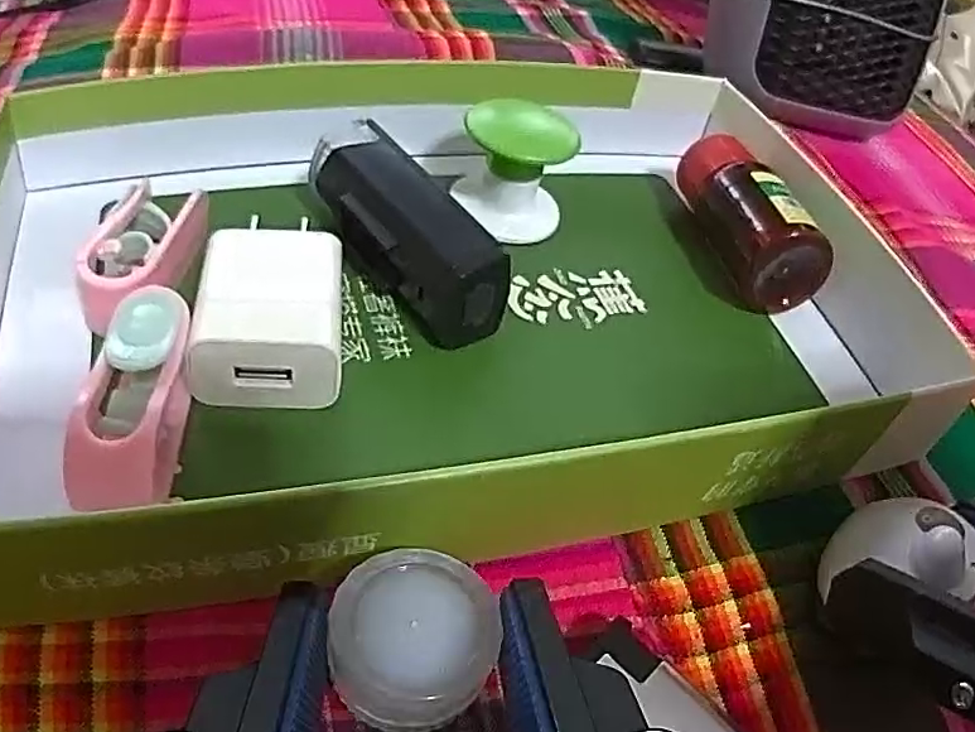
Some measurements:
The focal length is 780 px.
After releasing the white charger, which way in the camera image should the wrist move to get to the cap at x=719, y=150, right or left? Format: JSON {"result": "right"}
If the cap at x=719, y=150 were pulled directly toward the white charger, would it move to the right or left in the image? Format: JSON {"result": "left"}
Suppose the image is a map with north at the bottom. Is the cap at x=719, y=150 north of the white charger? Format: JSON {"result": "no"}
